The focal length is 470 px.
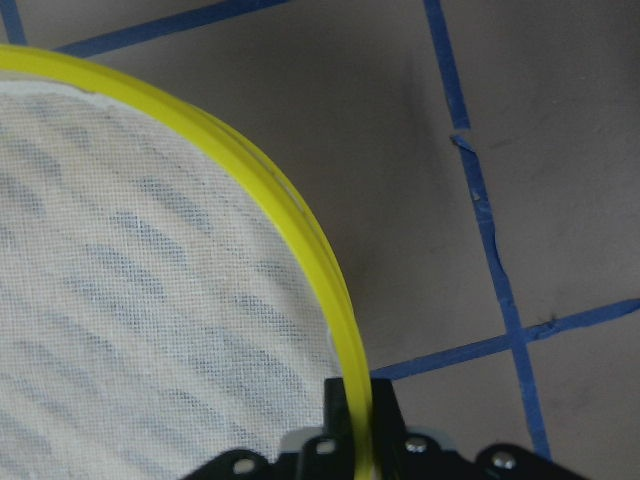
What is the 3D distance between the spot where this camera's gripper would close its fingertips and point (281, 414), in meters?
0.03

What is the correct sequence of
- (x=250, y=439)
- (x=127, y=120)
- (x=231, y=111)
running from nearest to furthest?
1. (x=127, y=120)
2. (x=250, y=439)
3. (x=231, y=111)

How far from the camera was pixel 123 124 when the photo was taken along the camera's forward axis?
14.5cm

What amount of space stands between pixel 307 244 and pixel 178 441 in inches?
3.79

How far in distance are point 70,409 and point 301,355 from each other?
87 millimetres

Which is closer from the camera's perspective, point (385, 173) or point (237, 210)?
point (237, 210)

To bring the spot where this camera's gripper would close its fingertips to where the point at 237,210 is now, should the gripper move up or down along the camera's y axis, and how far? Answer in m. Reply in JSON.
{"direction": "up", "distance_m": 0.067}

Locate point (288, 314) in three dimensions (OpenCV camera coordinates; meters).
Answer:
(-0.011, 0.025, 0.158)

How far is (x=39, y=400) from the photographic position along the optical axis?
16.6 cm

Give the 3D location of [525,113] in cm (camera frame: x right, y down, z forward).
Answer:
(12.2, -7.6, 28.0)

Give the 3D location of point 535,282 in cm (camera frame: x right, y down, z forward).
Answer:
(13.3, 2.6, 28.9)

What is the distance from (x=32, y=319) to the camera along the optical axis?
0.16m

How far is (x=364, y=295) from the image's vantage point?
0.947 feet

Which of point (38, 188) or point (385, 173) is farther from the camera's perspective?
point (385, 173)

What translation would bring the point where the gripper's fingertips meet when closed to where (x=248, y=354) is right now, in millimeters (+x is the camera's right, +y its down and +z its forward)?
(-37, -18, 2)

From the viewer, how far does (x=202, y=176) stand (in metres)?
0.15

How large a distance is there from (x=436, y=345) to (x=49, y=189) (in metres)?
0.23

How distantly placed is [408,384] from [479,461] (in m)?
0.19

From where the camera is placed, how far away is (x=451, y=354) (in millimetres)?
293

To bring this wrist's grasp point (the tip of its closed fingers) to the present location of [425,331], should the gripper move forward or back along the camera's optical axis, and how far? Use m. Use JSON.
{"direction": "forward", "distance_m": 0.131}

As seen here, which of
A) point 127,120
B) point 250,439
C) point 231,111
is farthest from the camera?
point 231,111

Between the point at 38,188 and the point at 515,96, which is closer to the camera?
the point at 38,188

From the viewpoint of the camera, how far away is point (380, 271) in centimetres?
28.7

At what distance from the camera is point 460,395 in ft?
0.97

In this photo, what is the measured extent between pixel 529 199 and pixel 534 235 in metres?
0.02

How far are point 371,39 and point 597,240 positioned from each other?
7.29 inches

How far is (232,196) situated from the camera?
0.492 feet
